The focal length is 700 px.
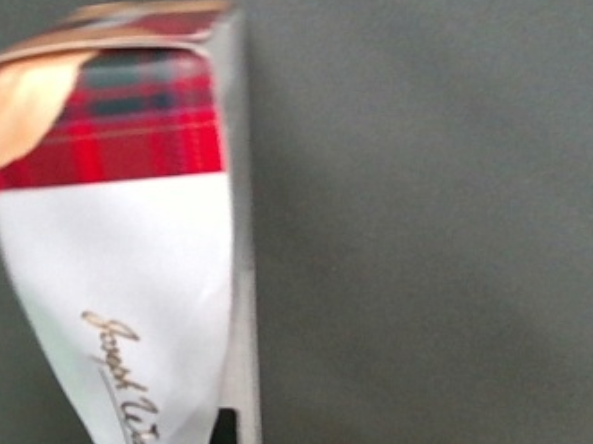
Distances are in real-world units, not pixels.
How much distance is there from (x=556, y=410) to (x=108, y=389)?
0.487ft

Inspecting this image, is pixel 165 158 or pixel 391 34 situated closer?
pixel 165 158

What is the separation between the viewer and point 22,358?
0.721 feet

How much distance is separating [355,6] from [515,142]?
53 mm

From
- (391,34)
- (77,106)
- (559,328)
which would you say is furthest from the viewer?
(559,328)

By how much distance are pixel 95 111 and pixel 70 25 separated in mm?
50

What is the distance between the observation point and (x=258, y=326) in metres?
0.208

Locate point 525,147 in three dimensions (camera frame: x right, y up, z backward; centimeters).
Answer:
(5.8, 1.9, -18.4)

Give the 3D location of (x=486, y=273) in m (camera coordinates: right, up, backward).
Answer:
(0.051, -0.014, -0.197)

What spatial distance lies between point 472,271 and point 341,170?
0.046 m

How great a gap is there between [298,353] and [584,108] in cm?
10.3

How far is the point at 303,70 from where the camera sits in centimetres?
18.1

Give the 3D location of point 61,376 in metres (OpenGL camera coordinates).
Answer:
(-0.039, -0.026, -0.112)

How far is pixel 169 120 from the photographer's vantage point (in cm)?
9.6

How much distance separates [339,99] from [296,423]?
0.338ft

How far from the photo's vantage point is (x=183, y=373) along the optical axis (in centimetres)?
11.0

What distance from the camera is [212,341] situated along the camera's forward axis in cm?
10.8

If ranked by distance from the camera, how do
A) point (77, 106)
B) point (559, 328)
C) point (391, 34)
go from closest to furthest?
point (77, 106), point (391, 34), point (559, 328)

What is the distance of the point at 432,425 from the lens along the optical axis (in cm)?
21.7

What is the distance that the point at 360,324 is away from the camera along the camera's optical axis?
206 millimetres

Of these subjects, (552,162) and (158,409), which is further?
(552,162)

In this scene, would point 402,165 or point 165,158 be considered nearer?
point 165,158

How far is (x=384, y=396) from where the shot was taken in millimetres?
214
